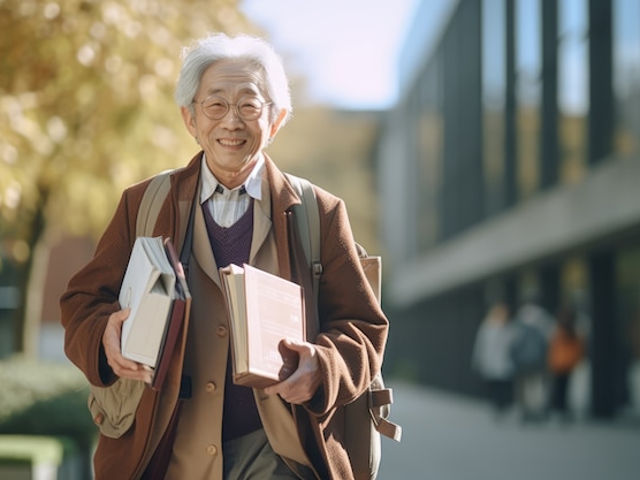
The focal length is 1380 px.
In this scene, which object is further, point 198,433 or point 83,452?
point 83,452

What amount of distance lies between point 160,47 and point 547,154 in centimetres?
1445

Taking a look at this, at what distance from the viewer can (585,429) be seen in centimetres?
2143

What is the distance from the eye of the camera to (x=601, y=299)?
77.7 feet

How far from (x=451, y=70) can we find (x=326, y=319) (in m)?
36.1

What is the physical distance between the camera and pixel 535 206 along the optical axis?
2554 cm

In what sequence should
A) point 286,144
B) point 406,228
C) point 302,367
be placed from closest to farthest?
1. point 302,367
2. point 286,144
3. point 406,228

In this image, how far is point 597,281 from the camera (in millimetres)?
23977

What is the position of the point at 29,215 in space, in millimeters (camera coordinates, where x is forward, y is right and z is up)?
(16588, -3495, 291)

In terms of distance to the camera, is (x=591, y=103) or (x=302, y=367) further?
(x=591, y=103)

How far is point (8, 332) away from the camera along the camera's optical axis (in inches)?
1712

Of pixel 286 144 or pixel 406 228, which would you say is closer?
pixel 286 144

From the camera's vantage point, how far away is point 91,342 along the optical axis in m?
3.44

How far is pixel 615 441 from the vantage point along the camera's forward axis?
18.9 metres

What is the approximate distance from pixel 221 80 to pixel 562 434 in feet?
57.8

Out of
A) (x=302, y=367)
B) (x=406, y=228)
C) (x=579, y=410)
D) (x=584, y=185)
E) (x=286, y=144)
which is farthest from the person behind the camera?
(x=406, y=228)

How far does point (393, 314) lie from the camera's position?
206ft

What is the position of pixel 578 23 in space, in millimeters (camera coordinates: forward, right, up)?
(23164, 4336, 3631)

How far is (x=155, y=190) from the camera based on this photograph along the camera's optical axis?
373cm

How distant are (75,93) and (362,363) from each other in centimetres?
945

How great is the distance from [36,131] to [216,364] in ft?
26.8

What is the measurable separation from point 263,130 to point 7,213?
9710 mm

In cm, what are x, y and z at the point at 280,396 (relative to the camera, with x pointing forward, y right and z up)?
(347, -10, -39)
